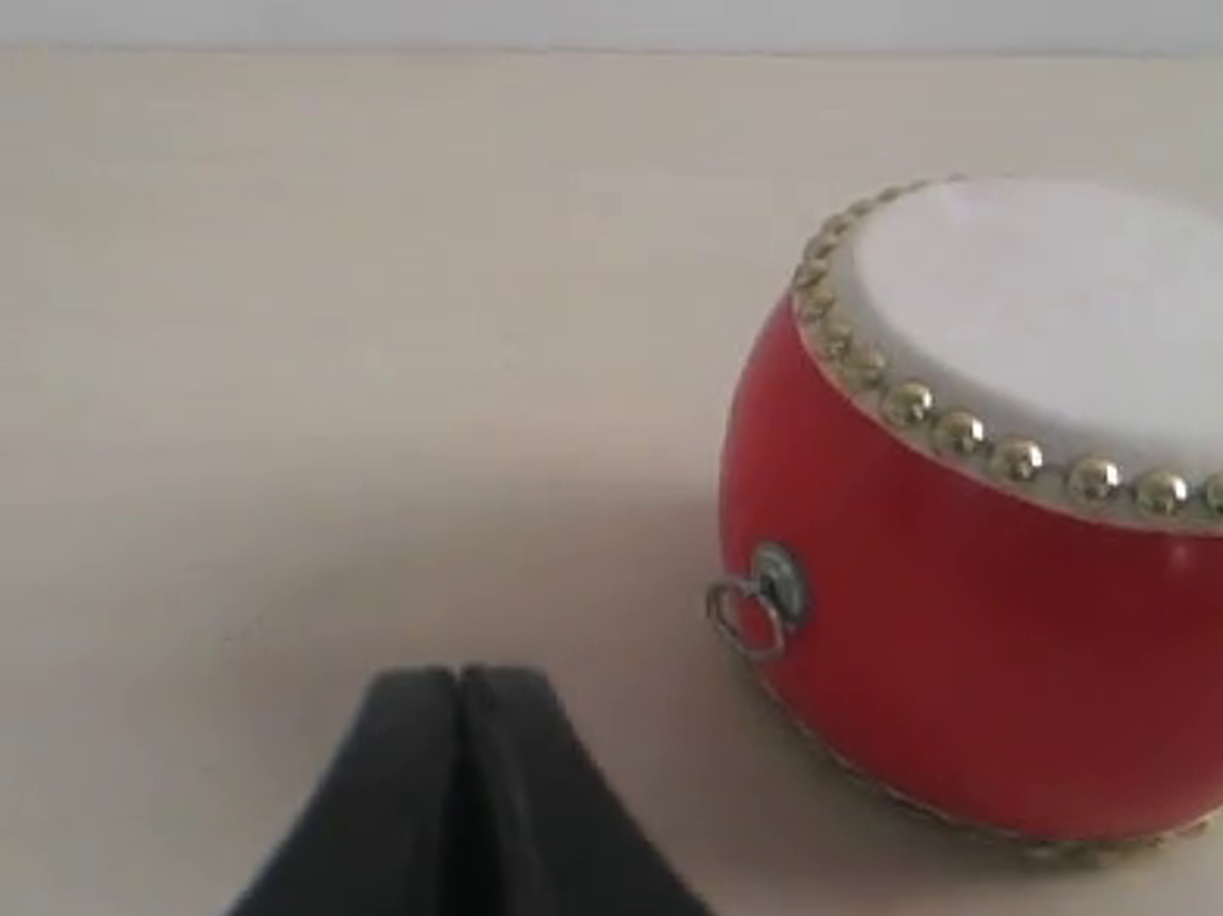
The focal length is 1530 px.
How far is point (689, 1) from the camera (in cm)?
66.4
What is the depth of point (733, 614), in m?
0.340
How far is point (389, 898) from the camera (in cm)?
8.3
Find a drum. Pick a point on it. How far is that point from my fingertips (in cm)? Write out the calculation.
Where the fingertips would meet: at (462, 778), depth ≈ 12.0 cm
Drum: at (1068, 464), depth ≈ 28.2 cm
Ahead = object depth − fingertip depth = 28.2 − 12.0 = 16.2 cm
Right of the fingertips ≈ 11.2 cm
Down from the fingertips ≈ -1.4 cm
Total distance = √(ahead² + right² + down²) = √(16.2² + 11.2² + (-1.4)²) = 19.7 cm
